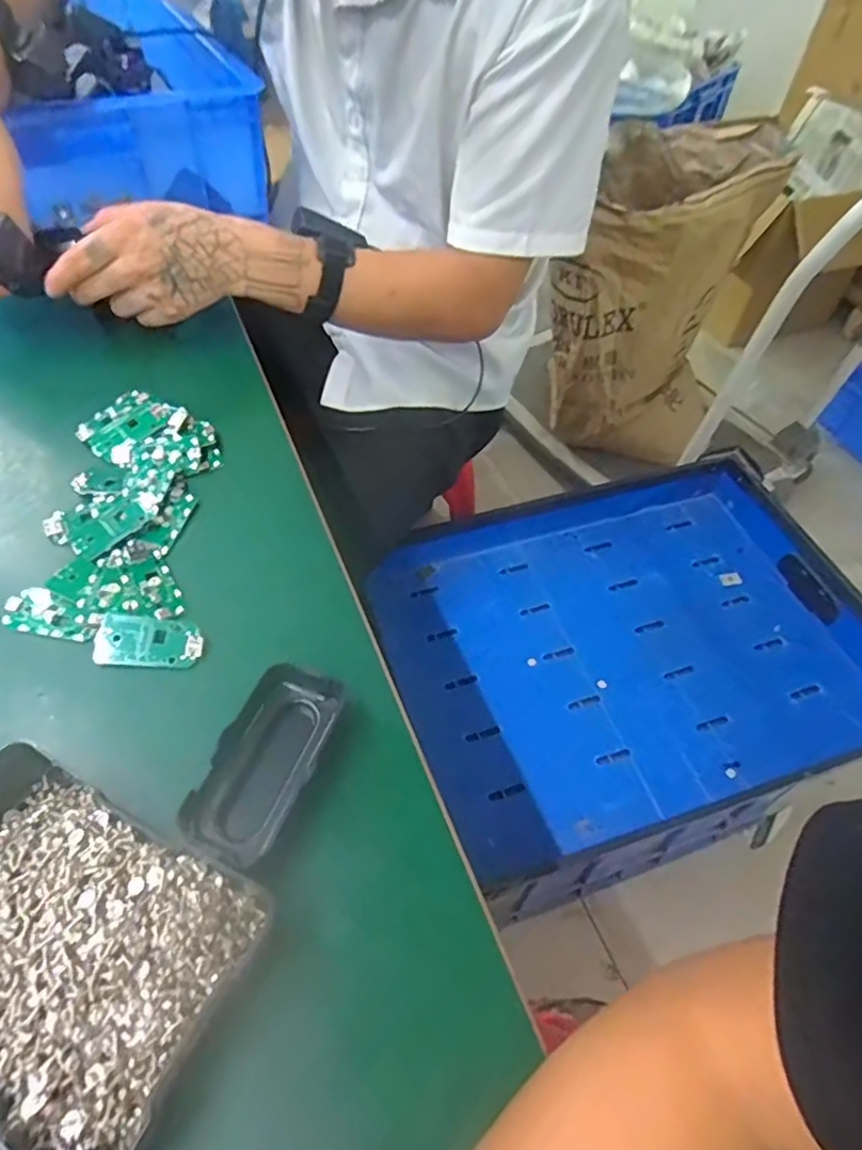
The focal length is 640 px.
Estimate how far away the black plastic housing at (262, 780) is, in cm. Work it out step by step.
Edges: (312, 673), (209, 856)
True size ~ 11.7 cm
Size in the image = sqrt((312 - 209)**2 + (856 - 673)**2) = 210 px
Depth = focal length * true size / size in the image = 640 * 11.7 / 210 = 35.7 cm
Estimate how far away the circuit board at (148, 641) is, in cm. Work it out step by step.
Edges: (93, 639), (204, 647)
True size ~ 7.0 cm
Size in the image = sqrt((204 - 93)**2 + (647 - 639)**2) = 111 px
Depth = focal length * true size / size in the image = 640 * 7.0 / 111 = 40.4 cm
